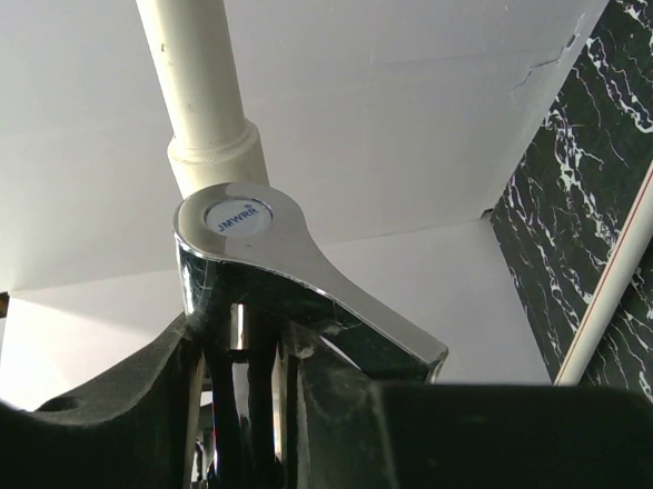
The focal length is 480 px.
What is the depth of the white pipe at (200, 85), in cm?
13.4
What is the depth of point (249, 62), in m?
0.560
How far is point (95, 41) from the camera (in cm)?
50.6
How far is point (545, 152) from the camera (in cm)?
64.5
